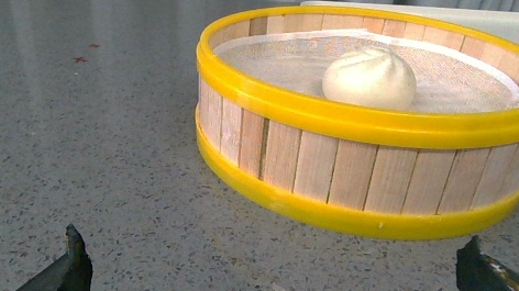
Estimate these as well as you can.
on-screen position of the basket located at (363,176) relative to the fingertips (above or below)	above
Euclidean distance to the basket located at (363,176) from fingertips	11.6 cm
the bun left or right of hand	right
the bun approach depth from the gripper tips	17.8 cm
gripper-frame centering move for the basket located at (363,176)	right: 5.3 cm, down: 3.5 cm
